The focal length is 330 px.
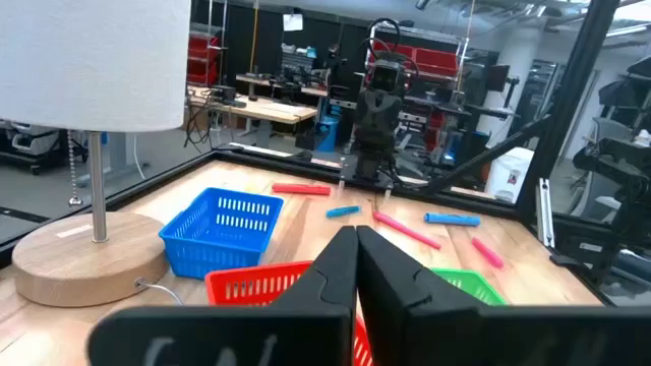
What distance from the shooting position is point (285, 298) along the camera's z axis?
61mm

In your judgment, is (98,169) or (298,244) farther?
(298,244)

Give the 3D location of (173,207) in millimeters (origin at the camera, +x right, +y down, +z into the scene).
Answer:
(-247, 35, 523)

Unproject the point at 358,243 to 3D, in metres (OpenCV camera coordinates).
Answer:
(0.008, 0.016, 0.090)

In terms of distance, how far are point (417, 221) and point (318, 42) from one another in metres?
4.644

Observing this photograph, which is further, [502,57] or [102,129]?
[502,57]

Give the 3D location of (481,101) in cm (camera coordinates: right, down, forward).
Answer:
(184.6, -102.2, 394.2)

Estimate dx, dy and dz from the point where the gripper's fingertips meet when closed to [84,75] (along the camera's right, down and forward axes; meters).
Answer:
(-0.192, -0.102, 0.134)

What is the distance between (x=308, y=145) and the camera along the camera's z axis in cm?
226.2

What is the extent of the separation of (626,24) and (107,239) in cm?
620.2

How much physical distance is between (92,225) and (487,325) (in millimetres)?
451

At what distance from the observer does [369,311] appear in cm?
8.6

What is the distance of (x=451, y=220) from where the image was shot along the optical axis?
653 millimetres

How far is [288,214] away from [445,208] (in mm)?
369

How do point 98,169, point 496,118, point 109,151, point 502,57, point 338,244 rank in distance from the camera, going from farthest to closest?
point 502,57, point 496,118, point 109,151, point 98,169, point 338,244

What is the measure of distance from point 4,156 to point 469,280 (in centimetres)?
337.1

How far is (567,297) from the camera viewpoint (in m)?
0.472

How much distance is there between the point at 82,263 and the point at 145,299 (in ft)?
0.223

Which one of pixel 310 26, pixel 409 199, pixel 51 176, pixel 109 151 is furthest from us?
pixel 310 26

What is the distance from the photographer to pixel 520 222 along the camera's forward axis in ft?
2.442

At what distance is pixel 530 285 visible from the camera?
48.7 cm

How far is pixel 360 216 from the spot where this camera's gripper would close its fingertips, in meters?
0.515

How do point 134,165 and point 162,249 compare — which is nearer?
point 162,249

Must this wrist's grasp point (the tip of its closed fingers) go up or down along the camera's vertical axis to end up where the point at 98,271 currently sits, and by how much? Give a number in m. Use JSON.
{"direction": "down", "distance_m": 0.063}

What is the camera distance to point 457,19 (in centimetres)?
452.8

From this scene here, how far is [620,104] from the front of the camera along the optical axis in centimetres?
423.3

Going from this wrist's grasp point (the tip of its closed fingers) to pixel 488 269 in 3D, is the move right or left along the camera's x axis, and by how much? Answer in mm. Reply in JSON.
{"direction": "right", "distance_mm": 239}
